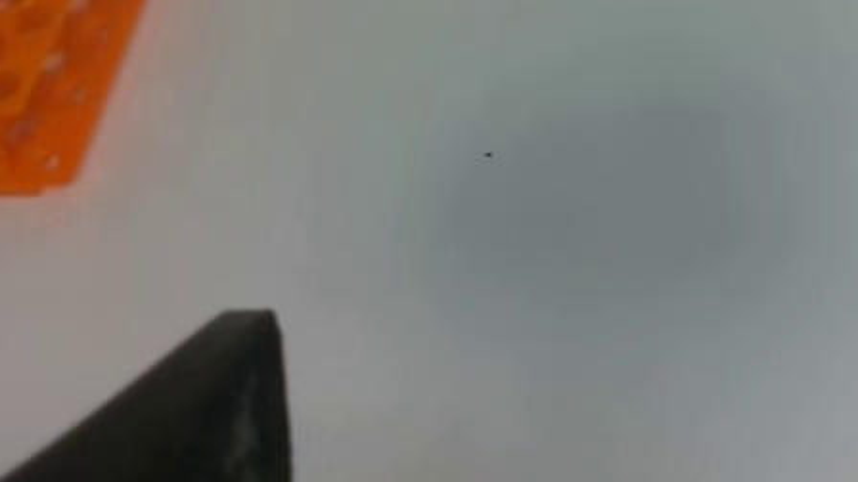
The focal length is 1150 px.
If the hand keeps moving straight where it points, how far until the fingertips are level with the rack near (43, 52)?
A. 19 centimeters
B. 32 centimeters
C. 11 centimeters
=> B.
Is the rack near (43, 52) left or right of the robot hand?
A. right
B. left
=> B.
